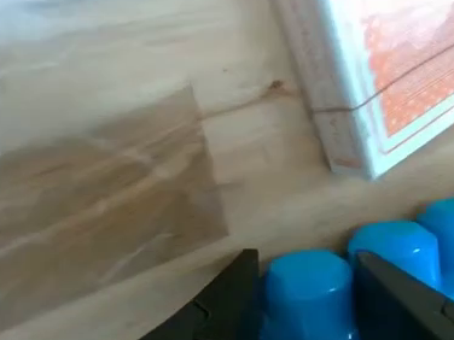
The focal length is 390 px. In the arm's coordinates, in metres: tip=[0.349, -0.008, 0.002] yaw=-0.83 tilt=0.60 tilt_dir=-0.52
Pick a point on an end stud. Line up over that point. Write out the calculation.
End stud: at (308, 306)
Spot straight below the gripper: (310, 270)
Gap right in the image ~ -0.012 m
Gap up in the image ~ -0.003 m
Image right, in the arm's axes = (cos(yaw), sin(yaw)) = (cos(-0.83), sin(-0.83)) = (0.675, -0.738)
Image up, in the arm's axes = (-sin(yaw), cos(yaw)) = (0.738, 0.675)
Move = gap right * image right + gap up * image up = -0.012 * (0.675, -0.738) + (-0.003) * (0.738, 0.675) = (-0.010, 0.007) m
New position = tip + move = (0.349, -0.008) + (-0.010, 0.007) = (0.339, -0.001) m
Distance to move = sqrt((-0.010)**2 + 0.007**2) = 0.012 m
Lined up before the move (within 0.02 m)? 0.012 < 0.02, so yes
